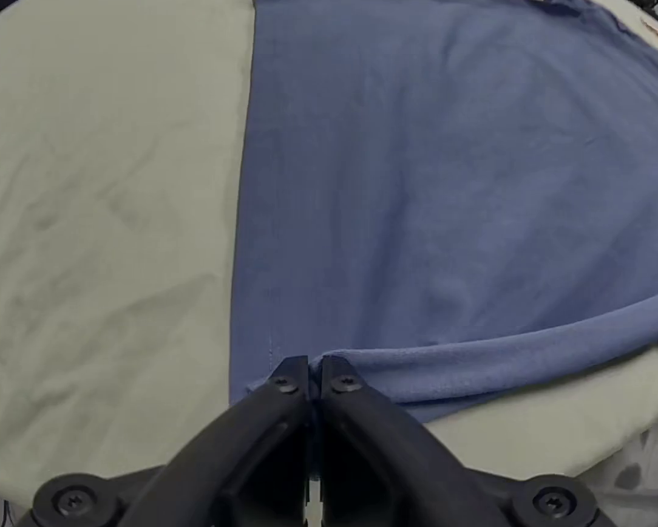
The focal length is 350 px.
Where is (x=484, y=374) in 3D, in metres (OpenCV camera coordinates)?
(0.080, 0.059, 0.163)

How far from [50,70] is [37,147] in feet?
0.495

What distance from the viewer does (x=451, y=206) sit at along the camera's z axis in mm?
197

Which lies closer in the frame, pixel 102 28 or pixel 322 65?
pixel 322 65

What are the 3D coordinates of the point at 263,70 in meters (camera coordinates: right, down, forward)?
(-0.050, -0.147, 0.231)

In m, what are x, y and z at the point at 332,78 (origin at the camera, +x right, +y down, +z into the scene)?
(0.003, -0.135, 0.228)

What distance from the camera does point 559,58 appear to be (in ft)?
0.897

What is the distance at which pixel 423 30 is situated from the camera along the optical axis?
0.891 ft

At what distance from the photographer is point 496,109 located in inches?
8.92

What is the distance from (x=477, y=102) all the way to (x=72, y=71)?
1.227 feet

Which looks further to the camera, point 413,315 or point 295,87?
point 295,87

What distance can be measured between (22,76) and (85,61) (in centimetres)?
10.0

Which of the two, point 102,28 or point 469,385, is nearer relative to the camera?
point 469,385

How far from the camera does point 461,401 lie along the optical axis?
165 mm

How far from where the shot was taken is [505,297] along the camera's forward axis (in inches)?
7.00

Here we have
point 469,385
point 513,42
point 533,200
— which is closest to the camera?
point 469,385

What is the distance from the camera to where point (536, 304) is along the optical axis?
17.7 cm

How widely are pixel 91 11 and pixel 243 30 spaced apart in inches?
12.67

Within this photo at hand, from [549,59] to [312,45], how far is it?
25.0 centimetres

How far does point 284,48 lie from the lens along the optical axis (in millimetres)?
245

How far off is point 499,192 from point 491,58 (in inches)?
6.30

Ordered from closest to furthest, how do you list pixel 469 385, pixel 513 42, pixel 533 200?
pixel 469 385 < pixel 533 200 < pixel 513 42

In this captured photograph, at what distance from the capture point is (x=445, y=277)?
0.591 feet
